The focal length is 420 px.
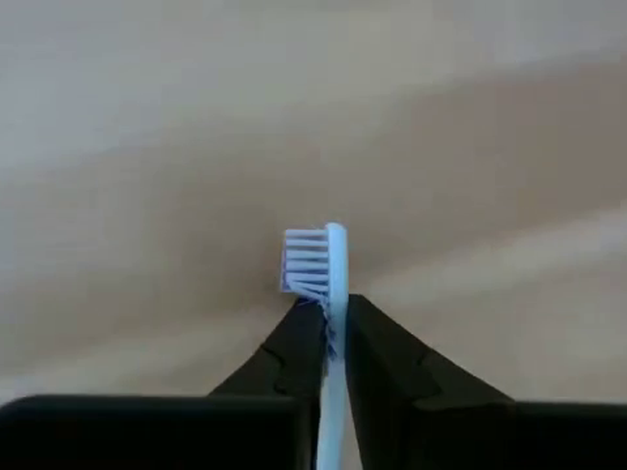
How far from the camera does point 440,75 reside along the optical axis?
4.67 inches

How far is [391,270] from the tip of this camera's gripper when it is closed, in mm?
22

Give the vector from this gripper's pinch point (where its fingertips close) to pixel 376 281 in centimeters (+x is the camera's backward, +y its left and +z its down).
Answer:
(-0.8, -1.3, -0.7)

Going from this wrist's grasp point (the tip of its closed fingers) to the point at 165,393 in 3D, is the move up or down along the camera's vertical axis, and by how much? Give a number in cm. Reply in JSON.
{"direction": "down", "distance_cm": 2.0}

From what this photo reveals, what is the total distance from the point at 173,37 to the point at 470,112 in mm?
82

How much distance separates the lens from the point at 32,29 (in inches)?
3.72

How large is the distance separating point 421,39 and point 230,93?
0.054 meters

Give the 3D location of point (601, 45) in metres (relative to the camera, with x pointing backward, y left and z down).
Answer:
(-0.130, -0.085, -0.056)

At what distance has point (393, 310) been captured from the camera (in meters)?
0.119

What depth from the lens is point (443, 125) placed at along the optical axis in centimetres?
12.0

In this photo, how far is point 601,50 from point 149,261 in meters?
0.143

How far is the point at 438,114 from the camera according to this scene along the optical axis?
0.391 feet

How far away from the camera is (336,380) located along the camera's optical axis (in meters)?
0.108

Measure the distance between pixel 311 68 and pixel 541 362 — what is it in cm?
10.9

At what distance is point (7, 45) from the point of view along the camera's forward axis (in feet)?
0.307

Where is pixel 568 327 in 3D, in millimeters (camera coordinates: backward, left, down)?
(-132, -78, 28)

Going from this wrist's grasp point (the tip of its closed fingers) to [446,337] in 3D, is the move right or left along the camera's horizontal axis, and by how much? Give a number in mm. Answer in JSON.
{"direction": "right", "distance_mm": 34}

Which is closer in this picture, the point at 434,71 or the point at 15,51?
the point at 15,51

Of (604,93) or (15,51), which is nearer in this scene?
(15,51)

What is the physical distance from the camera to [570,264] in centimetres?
13.1

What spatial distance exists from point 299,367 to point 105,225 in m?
0.064

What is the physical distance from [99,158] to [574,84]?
0.440 feet

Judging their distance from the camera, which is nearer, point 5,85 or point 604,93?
point 5,85

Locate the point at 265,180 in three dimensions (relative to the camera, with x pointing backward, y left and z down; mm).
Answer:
(-109, 13, -14)

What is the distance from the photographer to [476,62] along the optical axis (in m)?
0.121
